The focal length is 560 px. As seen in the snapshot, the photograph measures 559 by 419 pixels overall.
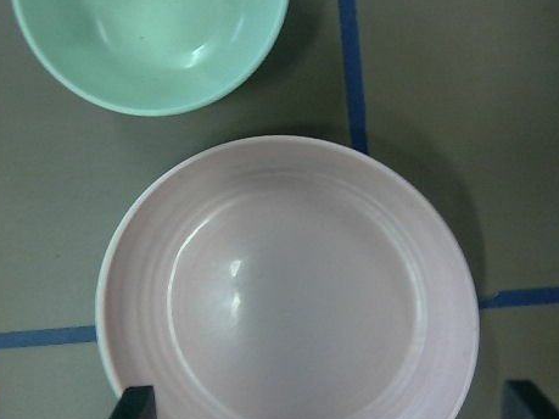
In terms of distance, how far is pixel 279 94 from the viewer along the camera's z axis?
1.050 feet

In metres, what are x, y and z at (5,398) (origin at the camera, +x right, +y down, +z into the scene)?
(-0.166, 0.115, 0.346)

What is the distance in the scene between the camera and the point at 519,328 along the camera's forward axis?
0.32m

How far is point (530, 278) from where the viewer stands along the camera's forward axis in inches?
12.62

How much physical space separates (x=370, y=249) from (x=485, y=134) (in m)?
0.09

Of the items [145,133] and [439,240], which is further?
[145,133]

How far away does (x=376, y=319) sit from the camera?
1.056ft

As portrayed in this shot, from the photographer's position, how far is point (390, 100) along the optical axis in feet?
1.04

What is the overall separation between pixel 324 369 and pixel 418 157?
13.2cm

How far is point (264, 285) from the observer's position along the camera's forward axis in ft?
1.06

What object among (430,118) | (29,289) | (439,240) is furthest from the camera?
(29,289)

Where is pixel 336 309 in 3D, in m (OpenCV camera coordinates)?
(0.033, 0.057, 0.323)

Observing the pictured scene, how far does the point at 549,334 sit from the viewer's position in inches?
12.71

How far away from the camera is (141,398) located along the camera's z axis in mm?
138

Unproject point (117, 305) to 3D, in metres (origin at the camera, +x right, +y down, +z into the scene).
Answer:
(-0.092, 0.054, 0.321)

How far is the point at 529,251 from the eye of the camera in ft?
1.05

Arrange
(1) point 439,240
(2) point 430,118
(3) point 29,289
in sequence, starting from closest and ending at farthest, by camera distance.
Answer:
(1) point 439,240 → (2) point 430,118 → (3) point 29,289

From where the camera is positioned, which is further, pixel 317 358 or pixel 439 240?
pixel 317 358

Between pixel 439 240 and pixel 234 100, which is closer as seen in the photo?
pixel 439 240

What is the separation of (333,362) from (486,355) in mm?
88

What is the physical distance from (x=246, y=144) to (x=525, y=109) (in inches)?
6.17

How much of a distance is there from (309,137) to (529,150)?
4.83 inches
